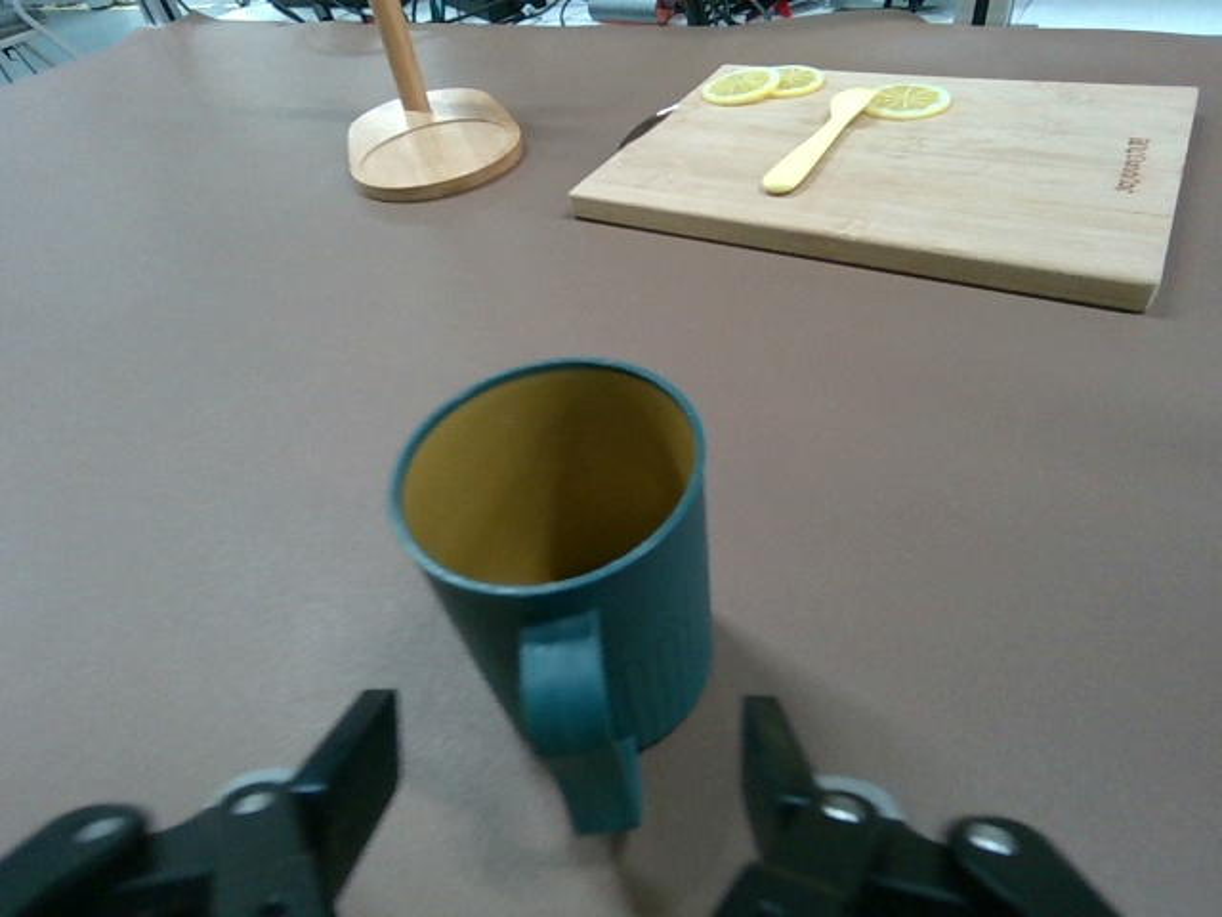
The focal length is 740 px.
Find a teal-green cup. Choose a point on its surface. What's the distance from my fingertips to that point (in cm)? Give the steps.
Where the fingertips would meet: at (570, 747), depth ≈ 16.4 cm
Teal-green cup: at (548, 488), depth ≈ 25.0 cm
Forward = object depth - fingertip depth = 25.0 - 16.4 = 8.6 cm
Right of the fingertips ≈ -1.3 cm
Down from the fingertips ≈ -5.5 cm
Total distance = √(forward² + right² + down²) = √(8.6² + (-1.3)² + (-5.5)²) = 10.3 cm
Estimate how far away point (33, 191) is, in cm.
67.5
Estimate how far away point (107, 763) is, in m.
0.253
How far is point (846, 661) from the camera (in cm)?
24.2
